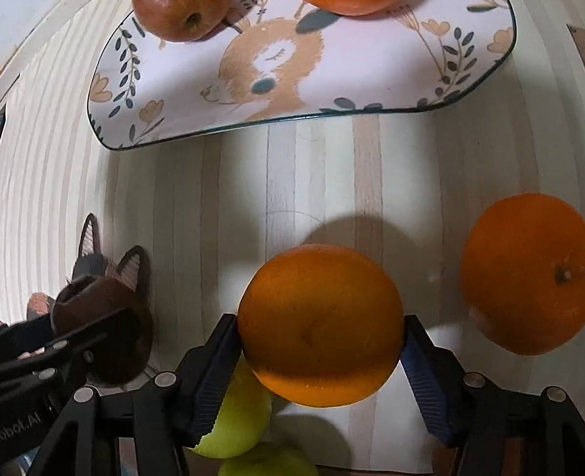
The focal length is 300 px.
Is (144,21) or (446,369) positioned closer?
(446,369)

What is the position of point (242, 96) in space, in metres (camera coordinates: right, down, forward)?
(-0.028, -0.076, 0.149)

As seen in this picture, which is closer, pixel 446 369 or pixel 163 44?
pixel 446 369

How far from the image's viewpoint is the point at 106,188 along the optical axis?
0.195 m

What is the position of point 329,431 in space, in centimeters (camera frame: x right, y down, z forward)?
(1.8, 10.4, 13.8)

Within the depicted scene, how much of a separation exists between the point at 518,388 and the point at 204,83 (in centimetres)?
24.4

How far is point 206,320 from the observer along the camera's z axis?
0.531 feet

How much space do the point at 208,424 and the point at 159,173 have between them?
0.152m

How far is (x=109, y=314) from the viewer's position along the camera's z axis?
12.4cm

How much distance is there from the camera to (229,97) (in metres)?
0.152

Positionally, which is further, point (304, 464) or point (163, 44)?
point (163, 44)

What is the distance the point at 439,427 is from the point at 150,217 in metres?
0.185

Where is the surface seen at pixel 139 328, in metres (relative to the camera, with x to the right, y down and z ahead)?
(-0.083, 0.048, 0.141)

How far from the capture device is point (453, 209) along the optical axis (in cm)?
12.3

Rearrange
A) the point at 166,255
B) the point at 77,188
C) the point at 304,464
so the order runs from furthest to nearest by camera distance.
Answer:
the point at 77,188 > the point at 166,255 > the point at 304,464

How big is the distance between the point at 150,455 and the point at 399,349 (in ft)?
0.276

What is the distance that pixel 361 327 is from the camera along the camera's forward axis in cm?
8.8

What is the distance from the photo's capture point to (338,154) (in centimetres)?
14.1

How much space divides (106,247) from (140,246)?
0.129 feet

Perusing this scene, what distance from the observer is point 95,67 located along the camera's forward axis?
22.1 cm

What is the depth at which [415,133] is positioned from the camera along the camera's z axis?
12.9 cm

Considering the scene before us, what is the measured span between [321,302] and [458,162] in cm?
9.3

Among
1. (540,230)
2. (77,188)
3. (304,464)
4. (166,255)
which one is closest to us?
(540,230)
